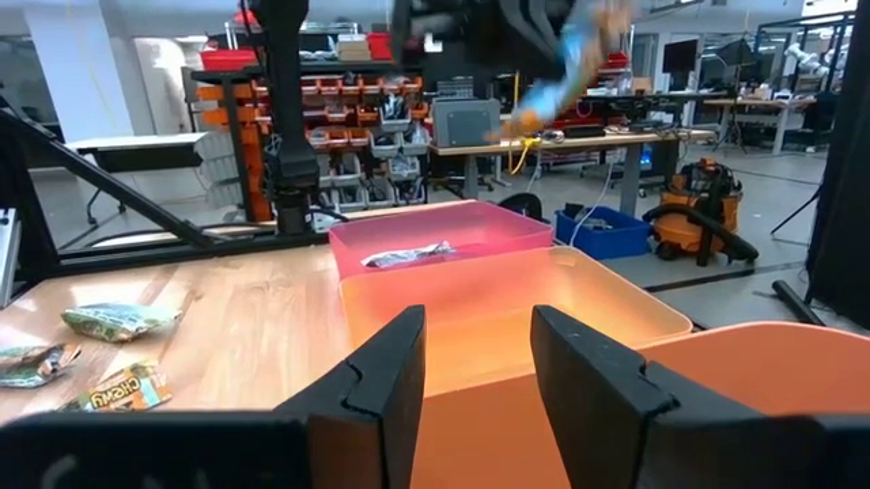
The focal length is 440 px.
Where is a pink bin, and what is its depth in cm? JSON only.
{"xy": [484, 230], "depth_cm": 69.7}
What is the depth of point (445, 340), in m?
0.45
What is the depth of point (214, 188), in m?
2.70
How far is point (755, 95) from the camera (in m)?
4.77
